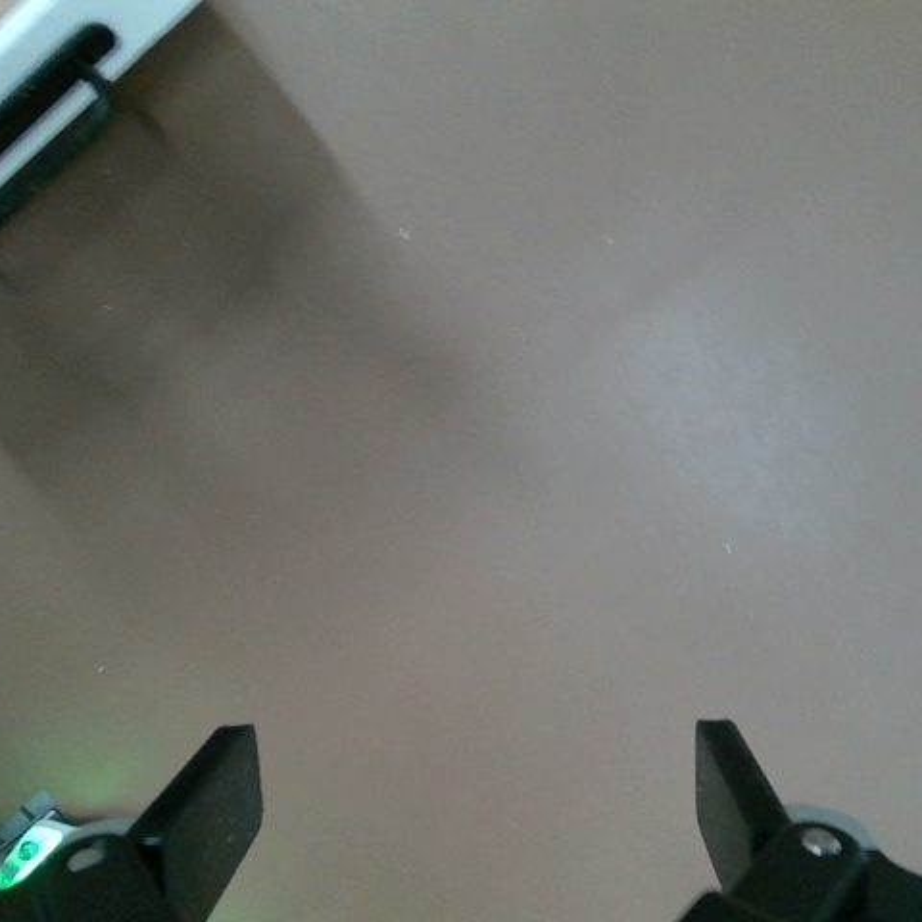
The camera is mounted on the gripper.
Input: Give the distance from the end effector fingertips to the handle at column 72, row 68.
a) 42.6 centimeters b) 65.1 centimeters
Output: a)
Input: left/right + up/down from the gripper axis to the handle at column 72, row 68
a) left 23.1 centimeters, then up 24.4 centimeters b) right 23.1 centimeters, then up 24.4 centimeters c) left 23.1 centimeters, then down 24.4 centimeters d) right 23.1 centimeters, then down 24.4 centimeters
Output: a)
